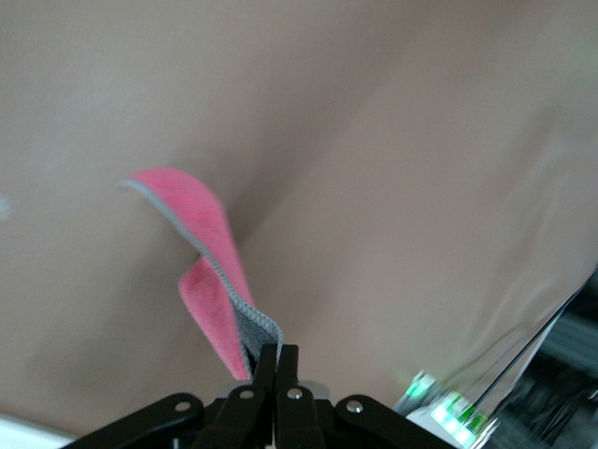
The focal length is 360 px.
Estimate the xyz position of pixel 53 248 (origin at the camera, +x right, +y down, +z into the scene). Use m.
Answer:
(-0.270, 0.022, 0.390)

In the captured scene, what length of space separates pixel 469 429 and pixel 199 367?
45.6 centimetres

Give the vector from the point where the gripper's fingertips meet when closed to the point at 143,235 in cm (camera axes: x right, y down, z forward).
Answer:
(-17.5, -5.4, 25.8)

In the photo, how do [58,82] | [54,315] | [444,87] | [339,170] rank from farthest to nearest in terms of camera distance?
[444,87] > [339,170] > [54,315] > [58,82]

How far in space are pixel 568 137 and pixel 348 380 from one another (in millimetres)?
594

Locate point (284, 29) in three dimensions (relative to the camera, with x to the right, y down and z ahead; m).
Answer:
(-0.021, -0.243, 0.439)

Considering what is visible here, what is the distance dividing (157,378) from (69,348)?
0.357 ft

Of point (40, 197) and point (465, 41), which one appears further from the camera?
point (465, 41)

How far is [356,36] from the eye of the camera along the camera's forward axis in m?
0.476

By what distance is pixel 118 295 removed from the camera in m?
0.423

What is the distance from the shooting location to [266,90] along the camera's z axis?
1.460 feet

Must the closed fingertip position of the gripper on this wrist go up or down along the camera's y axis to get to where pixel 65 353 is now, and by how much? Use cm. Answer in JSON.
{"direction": "down", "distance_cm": 8.1}

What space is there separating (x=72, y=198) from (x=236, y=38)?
258 mm

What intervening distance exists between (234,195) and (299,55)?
0.193 metres

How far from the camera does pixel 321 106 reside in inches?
18.72

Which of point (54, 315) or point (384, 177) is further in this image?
point (384, 177)

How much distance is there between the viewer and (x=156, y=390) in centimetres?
46.1

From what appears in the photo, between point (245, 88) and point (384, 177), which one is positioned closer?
point (245, 88)

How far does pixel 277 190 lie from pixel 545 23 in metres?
0.534

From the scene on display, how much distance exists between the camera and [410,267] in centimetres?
58.1

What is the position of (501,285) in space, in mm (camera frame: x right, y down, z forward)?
(371, 106, 669)

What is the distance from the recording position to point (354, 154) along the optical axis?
50.6 cm

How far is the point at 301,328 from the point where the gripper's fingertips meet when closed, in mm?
370

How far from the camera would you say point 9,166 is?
1.190 ft

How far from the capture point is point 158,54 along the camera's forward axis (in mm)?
394

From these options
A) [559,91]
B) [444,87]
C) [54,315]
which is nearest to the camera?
[54,315]

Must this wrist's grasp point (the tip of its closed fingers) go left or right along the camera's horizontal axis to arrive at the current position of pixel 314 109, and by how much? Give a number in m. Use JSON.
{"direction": "right", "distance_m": 0.027}
